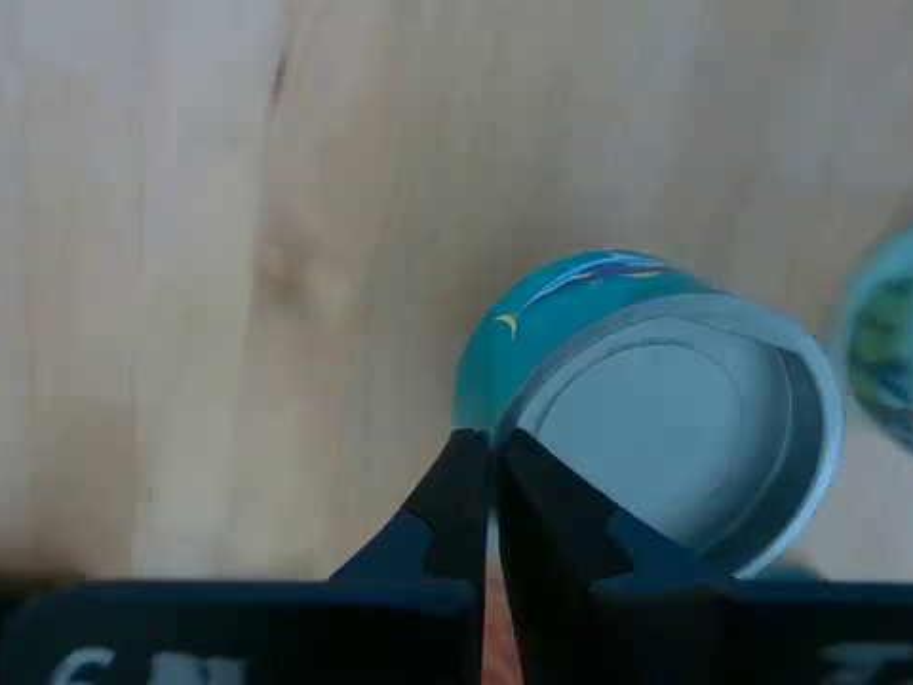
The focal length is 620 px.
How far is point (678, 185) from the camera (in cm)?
13.9
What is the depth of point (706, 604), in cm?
3.8
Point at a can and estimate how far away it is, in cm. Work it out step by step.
Position in the image: (668, 383)
Edge pixels: (497, 303), (829, 482)
Apparent size = √((829 - 497)² + (482 - 303)²) = 377 px
True size ≈ 7.7 cm
Distance = focal length · true size / apparent size = 620 · 7.7 / 377 = 12.7 cm
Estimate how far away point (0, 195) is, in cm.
25.6
